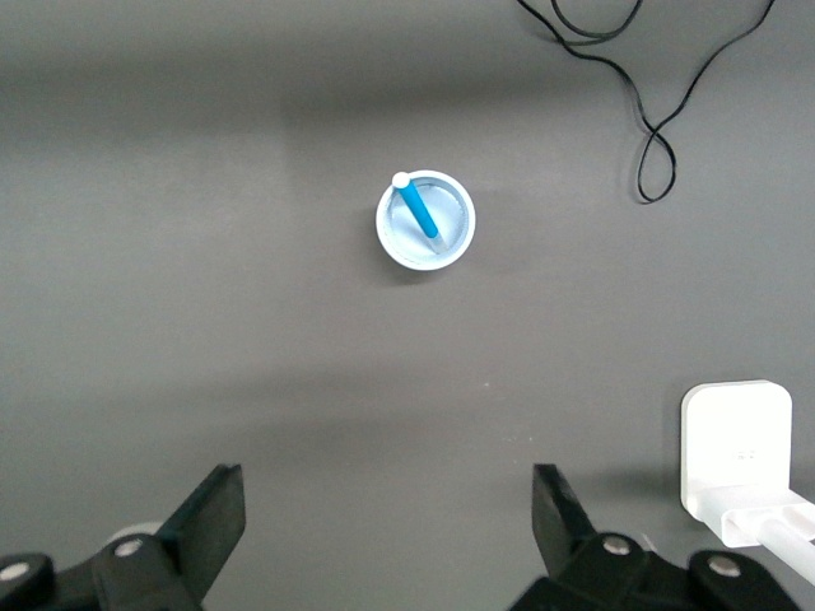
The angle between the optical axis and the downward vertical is 9 deg.
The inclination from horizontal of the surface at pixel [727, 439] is 1 deg.
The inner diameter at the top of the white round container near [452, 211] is 0.081m.
